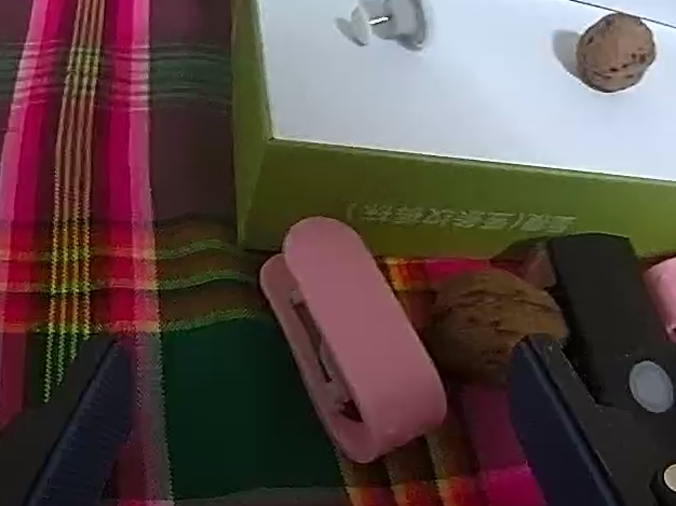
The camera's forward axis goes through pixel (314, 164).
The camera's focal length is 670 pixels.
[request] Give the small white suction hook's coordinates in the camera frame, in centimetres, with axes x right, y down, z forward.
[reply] 2.4, -5.6, 22.6
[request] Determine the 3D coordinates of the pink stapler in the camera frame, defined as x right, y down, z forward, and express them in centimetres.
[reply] 0.8, 3.2, 11.9
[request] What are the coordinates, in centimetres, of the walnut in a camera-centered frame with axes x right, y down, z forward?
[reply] 11.0, -4.6, 22.4
